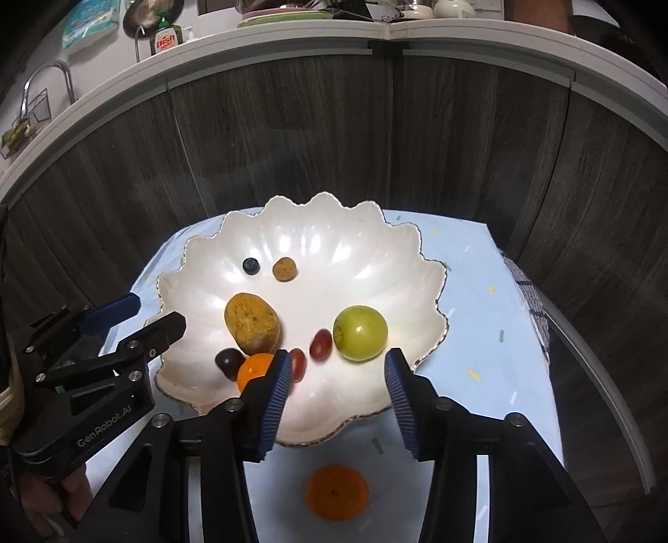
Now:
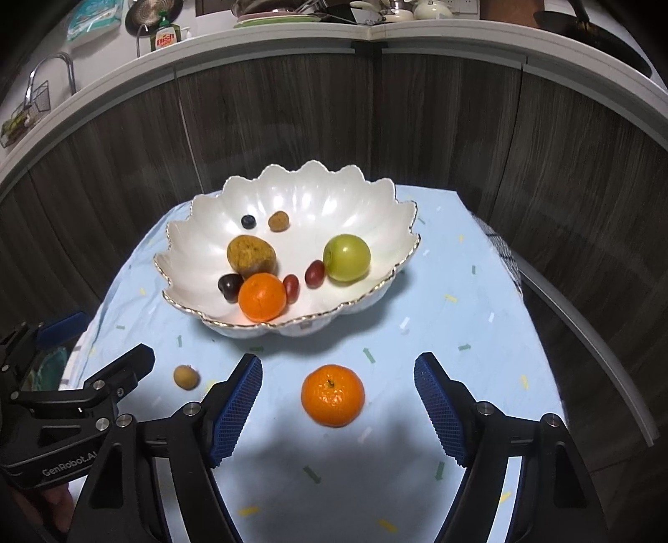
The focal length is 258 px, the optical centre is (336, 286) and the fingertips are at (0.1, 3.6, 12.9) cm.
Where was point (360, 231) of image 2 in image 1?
[377, 288]
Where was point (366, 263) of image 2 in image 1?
[382, 342]
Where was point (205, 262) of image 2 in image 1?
[201, 318]
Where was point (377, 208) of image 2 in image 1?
[398, 259]
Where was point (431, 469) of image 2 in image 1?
out of view
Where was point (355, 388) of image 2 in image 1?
[358, 492]
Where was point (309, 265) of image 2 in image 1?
[316, 334]
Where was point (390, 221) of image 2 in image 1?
[413, 280]
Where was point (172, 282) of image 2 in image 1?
[165, 360]
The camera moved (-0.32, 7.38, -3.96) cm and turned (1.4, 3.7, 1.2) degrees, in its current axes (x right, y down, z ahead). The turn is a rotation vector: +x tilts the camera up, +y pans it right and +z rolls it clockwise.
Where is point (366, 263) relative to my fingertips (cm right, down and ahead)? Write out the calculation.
In image 1: (382, 342)
Lens distortion: small
Without the rotation = (382, 342) rotated by (-1.4, -3.7, -1.2) degrees = (366, 347)
Parallax in y = 347 - 263 = 84 px
Pixels from centre = 347 - 286 = 61 px
Depth = (focal length * move down - pixels from centre * move ahead) / parallax = (258 * 7.38 - 61 * (-3.96)) / 84 = (1904.04 - (-241.56)) / 84 = 2145.6 / 84 = 25.5 cm
Right of the camera = (x - centre x) * depth / focal length = (366 - 336) * 25.5 / 258 = 3.0 cm
Down from the camera = (y - centre y) * depth / focal length = (263 - 286) * 25.5 / 258 = -2.3 cm
Offset = (right, down, depth) - fingertips = (3.0, -2.3, 25.5) - (0.1, 3.6, 12.9) = (2.9, -5.9, 12.6) cm
Is that point where the fingertips would close? no
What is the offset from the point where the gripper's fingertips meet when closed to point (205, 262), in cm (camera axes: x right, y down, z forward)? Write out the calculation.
In image 1: (201, 318)
Lens distortion: too large to triangulate
Depth by eye ~ 28.2 cm
Right of the camera ~ -16.0 cm
Down from the camera ~ -2.9 cm
Offset = (right, down, depth) - fingertips = (-16.0, -2.9, 28.2) - (0.1, 3.6, 12.9) = (-16.1, -6.5, 15.3) cm
Is that point where the fingertips would close? no
